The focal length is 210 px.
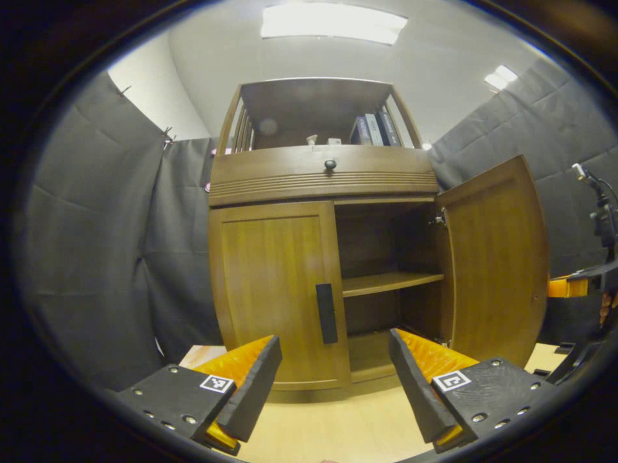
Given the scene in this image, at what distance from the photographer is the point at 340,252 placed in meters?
0.752

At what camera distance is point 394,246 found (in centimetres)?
76.1

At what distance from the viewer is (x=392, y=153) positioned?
487 millimetres

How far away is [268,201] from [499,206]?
484 mm

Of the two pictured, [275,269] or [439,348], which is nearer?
[439,348]

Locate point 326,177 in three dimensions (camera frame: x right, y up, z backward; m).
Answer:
(0.039, 0.142, -0.466)

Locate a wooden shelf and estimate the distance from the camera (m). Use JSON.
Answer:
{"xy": [391, 281], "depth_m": 0.492}

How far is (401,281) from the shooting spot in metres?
0.473

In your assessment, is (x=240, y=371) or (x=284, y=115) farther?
(x=284, y=115)

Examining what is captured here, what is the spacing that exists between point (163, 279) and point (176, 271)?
0.300 feet

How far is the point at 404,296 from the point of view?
707 millimetres

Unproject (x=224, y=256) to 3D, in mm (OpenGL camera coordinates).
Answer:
(-184, -59, -419)

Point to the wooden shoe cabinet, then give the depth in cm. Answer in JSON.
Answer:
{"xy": [320, 173], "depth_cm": 46.8}

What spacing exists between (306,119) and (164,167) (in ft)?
3.104

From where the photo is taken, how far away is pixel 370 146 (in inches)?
19.40

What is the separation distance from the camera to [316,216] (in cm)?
44.5

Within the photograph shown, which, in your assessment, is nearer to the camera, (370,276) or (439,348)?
(439,348)

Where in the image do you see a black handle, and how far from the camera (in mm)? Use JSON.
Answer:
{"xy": [326, 313], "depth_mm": 386}

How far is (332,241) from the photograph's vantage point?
0.435 metres

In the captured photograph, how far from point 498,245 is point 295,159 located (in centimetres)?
49.7
